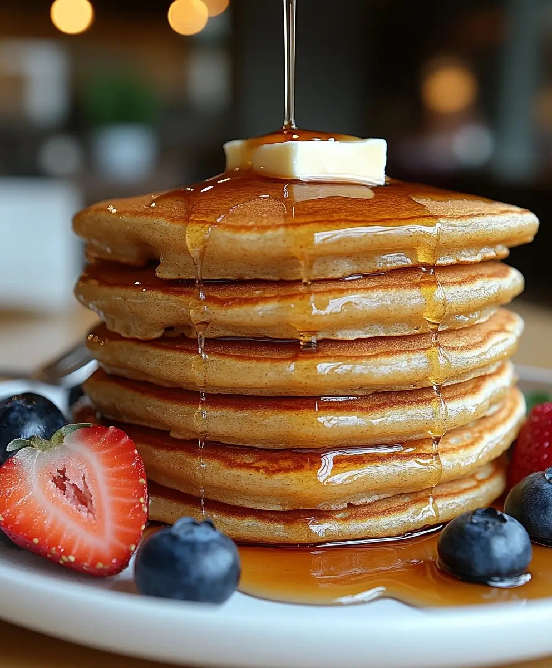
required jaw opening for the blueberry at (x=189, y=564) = 1.9 centimetres
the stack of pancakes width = 9.8 centimetres
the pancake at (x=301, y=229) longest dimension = 10.0 centimetres
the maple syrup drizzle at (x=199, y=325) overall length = 6.9 centimetres
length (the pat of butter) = 3.7 centimetres
